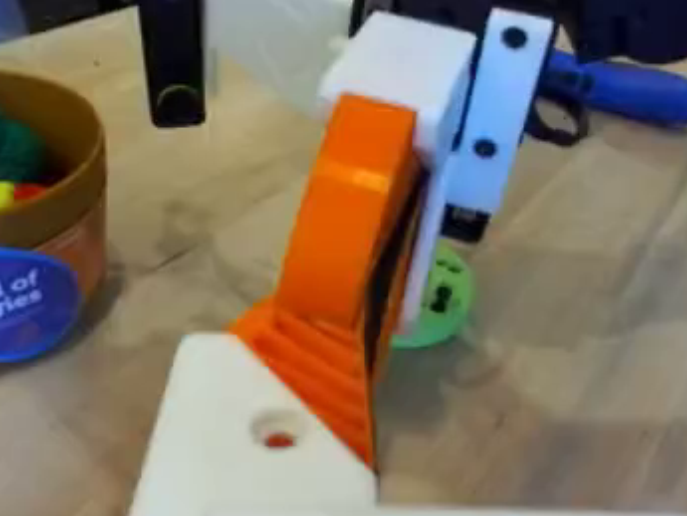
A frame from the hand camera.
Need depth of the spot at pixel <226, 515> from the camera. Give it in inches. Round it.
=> approx. 4 in
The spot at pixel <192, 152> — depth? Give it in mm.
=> approx. 534 mm
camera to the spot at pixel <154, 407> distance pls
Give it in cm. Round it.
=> approx. 35 cm
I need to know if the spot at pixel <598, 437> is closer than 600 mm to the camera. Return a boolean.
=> true
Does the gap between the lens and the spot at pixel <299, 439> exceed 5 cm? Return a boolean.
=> true
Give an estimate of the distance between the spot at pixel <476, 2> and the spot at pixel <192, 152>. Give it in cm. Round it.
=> approx. 36 cm
